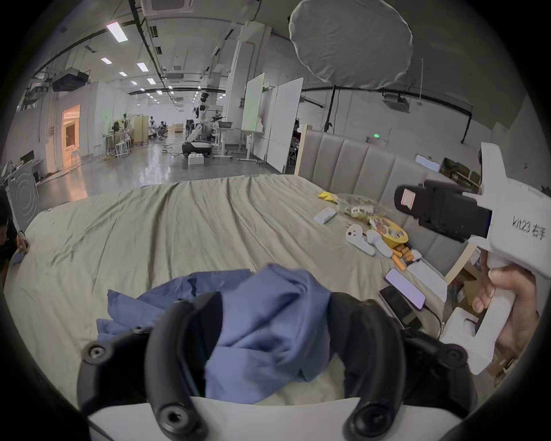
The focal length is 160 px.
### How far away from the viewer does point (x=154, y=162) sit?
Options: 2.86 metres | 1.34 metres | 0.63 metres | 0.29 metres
2.86 metres

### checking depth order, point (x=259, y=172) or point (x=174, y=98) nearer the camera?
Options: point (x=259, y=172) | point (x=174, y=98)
point (x=259, y=172)

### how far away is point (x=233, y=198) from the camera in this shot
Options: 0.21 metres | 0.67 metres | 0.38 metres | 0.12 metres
0.67 metres

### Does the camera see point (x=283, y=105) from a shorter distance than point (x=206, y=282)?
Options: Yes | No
No

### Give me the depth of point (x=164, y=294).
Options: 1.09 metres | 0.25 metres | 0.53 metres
0.25 metres

